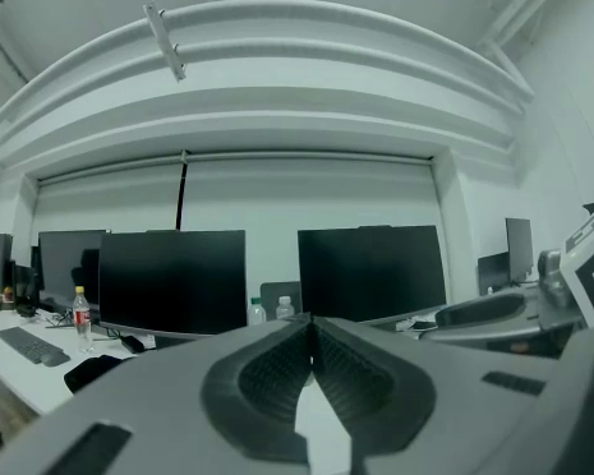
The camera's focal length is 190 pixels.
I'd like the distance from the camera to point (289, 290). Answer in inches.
Depth: 29.4 in.
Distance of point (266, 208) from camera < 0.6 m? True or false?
false
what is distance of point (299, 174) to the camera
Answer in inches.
Roughly 44.1 in from the viewpoint.
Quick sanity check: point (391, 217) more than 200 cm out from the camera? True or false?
false
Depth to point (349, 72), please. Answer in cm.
Estimated at 90.8 cm.
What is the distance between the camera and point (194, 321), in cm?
Depth: 49.8 cm.
